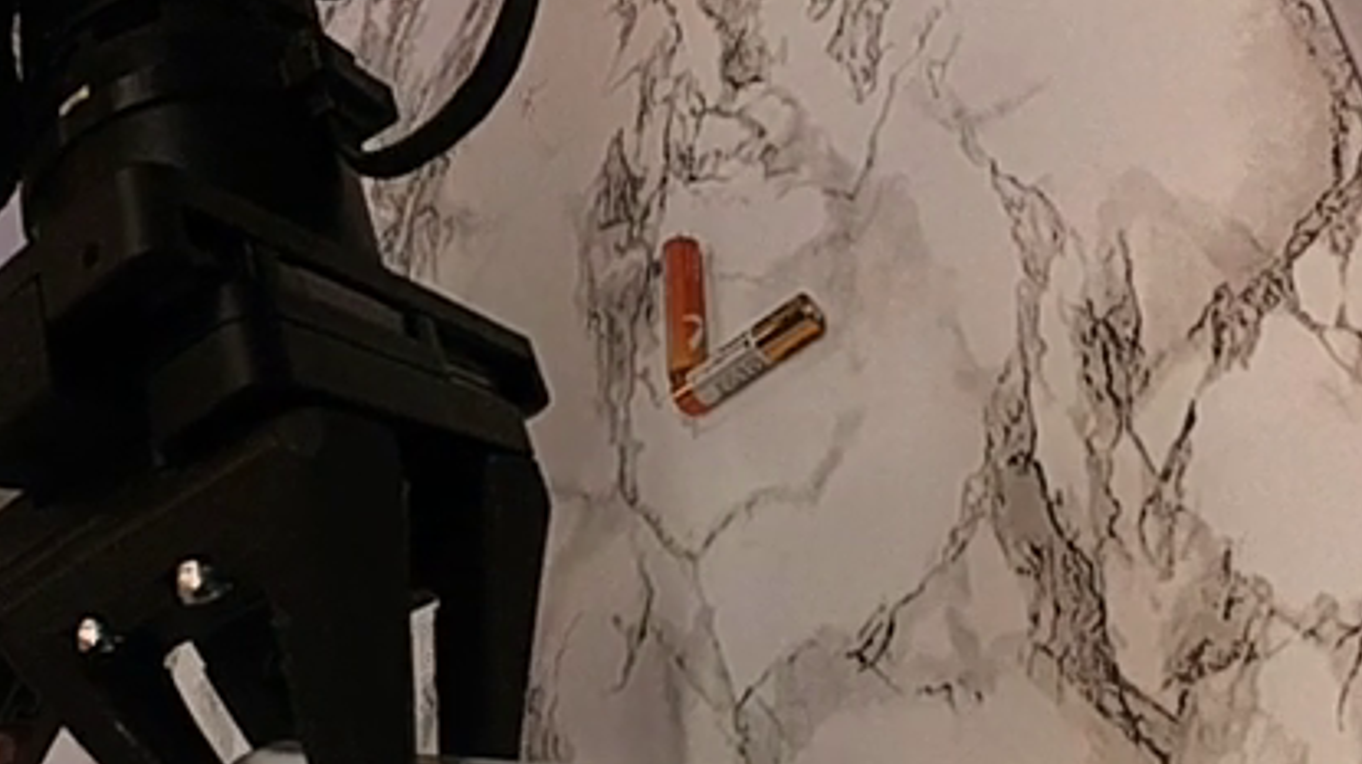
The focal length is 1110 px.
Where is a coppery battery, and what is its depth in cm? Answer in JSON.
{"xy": [792, 329], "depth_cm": 26.4}
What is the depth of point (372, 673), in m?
0.13
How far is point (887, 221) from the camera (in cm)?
26.1
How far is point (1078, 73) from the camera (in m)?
0.23
